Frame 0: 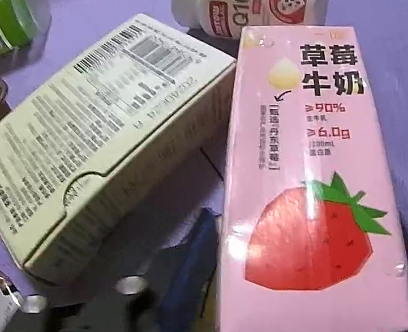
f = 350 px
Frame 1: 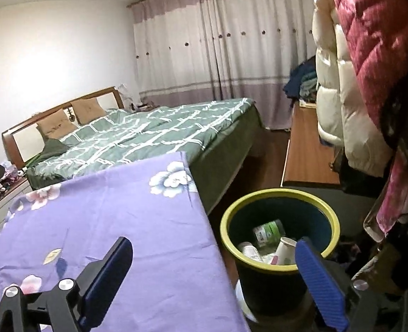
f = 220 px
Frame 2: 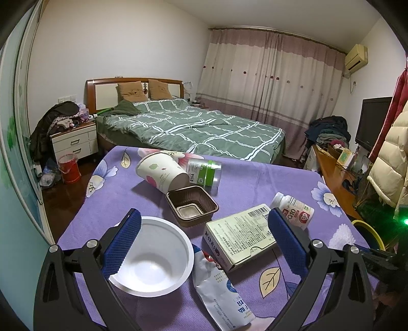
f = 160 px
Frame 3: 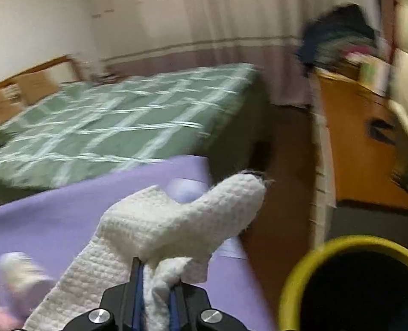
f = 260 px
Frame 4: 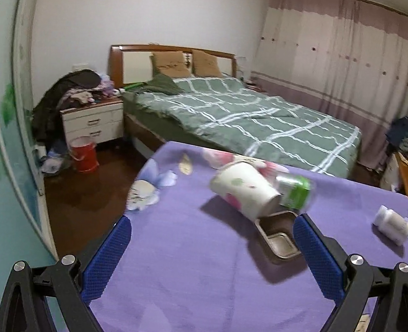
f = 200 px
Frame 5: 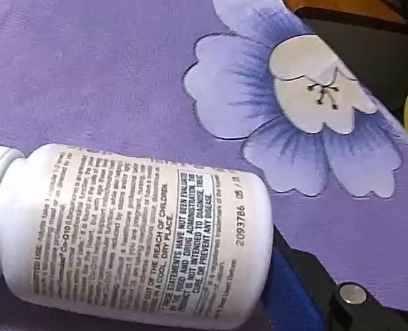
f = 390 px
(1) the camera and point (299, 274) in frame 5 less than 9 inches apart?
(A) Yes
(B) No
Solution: (A)
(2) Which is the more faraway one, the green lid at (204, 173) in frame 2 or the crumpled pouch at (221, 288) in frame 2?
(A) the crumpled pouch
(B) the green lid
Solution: (B)
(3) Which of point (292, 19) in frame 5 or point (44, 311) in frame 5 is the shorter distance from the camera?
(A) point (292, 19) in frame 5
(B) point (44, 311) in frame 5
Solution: (B)
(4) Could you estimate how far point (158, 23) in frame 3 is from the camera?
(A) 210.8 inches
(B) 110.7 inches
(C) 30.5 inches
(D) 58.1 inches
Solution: (B)
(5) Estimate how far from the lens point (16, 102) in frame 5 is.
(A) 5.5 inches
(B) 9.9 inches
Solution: (A)
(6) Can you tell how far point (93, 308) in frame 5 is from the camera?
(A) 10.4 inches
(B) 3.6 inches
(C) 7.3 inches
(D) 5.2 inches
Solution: (B)
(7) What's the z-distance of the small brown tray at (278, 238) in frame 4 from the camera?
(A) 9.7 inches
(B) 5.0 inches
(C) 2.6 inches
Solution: (A)
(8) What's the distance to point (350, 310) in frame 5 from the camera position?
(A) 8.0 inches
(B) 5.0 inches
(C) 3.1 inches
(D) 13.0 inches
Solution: (C)
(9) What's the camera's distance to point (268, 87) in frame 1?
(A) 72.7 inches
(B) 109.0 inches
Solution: (B)
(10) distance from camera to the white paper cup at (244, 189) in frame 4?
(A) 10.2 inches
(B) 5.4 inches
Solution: (A)
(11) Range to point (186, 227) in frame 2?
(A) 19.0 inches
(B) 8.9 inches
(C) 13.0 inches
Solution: (B)
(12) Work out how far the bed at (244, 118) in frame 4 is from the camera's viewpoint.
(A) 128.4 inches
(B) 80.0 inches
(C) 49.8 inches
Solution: (C)
